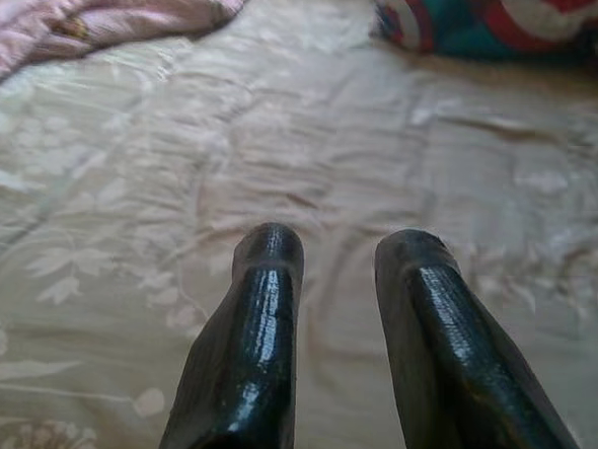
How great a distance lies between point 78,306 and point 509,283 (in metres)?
0.416

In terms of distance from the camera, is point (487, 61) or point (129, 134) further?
point (487, 61)

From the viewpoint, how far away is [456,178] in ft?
1.836

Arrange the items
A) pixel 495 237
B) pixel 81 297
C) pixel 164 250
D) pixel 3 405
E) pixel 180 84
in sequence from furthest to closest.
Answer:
pixel 180 84 → pixel 495 237 → pixel 164 250 → pixel 81 297 → pixel 3 405

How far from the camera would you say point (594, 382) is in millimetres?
345

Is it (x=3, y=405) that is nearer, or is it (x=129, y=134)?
(x=3, y=405)

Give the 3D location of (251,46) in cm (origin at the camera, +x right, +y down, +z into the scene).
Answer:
(-9.3, -35.2, 80.4)

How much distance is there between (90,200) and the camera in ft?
1.460

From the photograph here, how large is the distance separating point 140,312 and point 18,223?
6.67 inches

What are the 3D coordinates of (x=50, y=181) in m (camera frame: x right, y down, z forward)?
(-0.277, -0.047, 0.457)

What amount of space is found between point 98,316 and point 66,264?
0.071m

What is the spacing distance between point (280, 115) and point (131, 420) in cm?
46.6

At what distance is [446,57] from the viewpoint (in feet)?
2.815

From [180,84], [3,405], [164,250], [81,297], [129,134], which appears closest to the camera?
[3,405]

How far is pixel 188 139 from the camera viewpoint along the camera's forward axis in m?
0.553

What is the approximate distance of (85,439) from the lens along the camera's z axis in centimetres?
28.5

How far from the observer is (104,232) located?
41.4cm

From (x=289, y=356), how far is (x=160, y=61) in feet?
2.475

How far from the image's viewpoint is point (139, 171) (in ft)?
1.609

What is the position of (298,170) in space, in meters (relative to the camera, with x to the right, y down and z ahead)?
(-0.001, -0.070, 0.532)

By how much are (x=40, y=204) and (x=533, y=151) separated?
2.249 ft

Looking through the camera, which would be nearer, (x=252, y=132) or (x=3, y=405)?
(x=3, y=405)

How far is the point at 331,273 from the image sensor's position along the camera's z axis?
1.341 feet
